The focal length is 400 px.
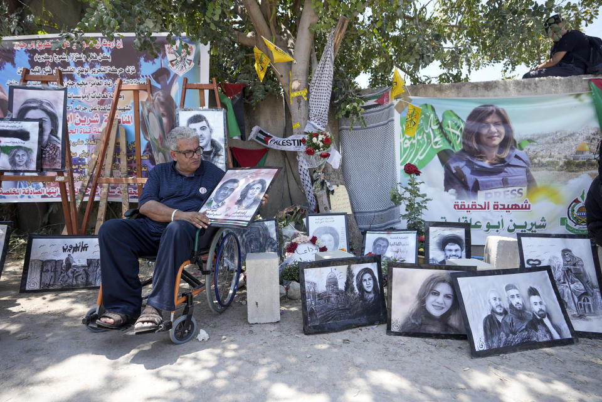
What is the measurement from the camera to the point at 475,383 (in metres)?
2.07

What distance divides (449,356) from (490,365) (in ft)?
0.73

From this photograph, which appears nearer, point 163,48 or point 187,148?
point 187,148

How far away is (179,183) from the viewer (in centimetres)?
307

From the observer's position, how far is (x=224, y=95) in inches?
206

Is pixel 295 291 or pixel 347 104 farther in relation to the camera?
pixel 347 104

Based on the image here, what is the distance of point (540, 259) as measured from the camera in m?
3.03

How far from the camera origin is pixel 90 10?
12.6ft

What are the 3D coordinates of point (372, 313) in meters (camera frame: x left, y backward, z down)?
(-0.51, -2.86, 0.81)

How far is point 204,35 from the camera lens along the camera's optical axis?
4.54m

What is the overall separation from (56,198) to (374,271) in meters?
4.19

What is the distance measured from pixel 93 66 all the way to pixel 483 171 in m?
5.03

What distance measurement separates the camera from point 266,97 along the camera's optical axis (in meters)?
5.52

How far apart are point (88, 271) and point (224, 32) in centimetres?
295

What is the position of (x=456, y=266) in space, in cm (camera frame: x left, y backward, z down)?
(-106, -271, 44)

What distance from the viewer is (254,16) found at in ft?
15.6

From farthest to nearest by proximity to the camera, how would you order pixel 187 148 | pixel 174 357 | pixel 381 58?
pixel 381 58, pixel 187 148, pixel 174 357

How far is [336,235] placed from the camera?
14.4 feet

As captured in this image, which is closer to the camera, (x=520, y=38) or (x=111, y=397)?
(x=111, y=397)

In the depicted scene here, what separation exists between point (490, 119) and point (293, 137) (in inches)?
96.0

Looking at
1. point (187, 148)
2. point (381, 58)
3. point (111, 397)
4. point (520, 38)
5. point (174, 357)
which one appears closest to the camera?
point (111, 397)

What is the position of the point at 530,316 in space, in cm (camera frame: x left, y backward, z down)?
(-147, -256, 74)

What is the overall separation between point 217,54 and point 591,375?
5.20 meters
